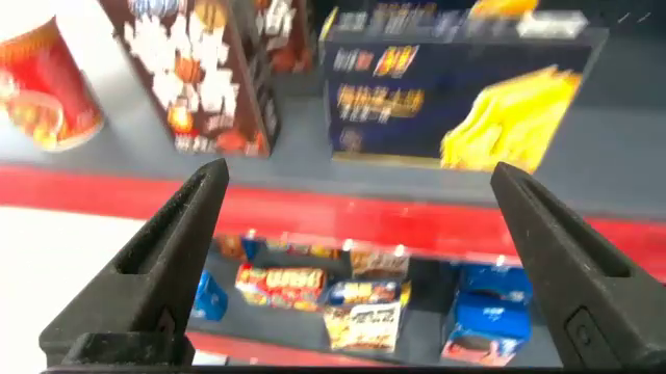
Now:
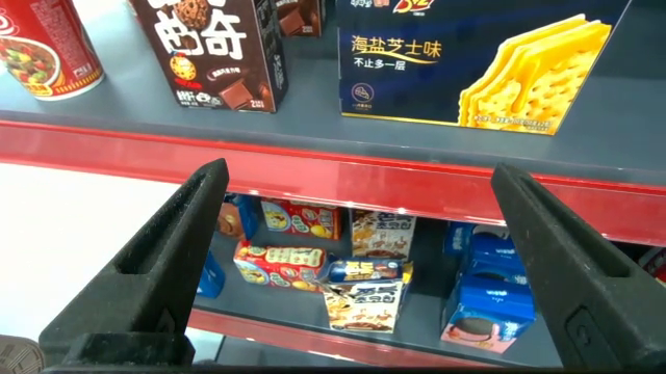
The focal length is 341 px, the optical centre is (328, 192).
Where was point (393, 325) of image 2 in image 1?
[394, 344]
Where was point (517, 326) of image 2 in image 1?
[515, 343]
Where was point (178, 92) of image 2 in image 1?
[176, 139]
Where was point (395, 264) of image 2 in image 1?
[394, 284]
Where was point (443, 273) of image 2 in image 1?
[442, 289]
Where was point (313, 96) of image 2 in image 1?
[306, 135]
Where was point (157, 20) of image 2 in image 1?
[154, 76]
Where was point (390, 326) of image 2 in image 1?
[391, 345]
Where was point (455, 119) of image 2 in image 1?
[439, 160]
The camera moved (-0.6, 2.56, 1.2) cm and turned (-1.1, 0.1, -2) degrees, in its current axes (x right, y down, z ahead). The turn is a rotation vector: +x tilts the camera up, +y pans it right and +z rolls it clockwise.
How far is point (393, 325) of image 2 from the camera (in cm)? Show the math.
Match in image 1: (394, 344)
Lens distortion: small
Without the rotation = (394, 344) rotated by (1.1, -0.1, 2) degrees = (388, 338)
Parallax in y = 338 - 325 = 13 px
Pixels from centre = 338 - 192 = 146 px
Depth = (focal length · move down - pixels from centre · move ahead) / parallax = (341 · 2.56 - 146 · 1.2) / 13 = (872.96 - 175.2) / 13 = 697.76 / 13 = 53.7 cm
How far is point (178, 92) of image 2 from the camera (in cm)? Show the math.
Match in image 1: (176, 139)
Lens distortion: small
Without the rotation = (176, 139) rotated by (1.1, -0.1, 2) degrees = (177, 127)
Parallax in y = 127 - 92 = 35 px
Pixels from centre = 127 - 192 = -65 px
Depth = (focal length · move down - pixels from centre · move ahead) / parallax = (341 · 2.56 - (-65) · 1.2) / 35 = (872.96 - (-78)) / 35 = 950.96 / 35 = 27.2 cm
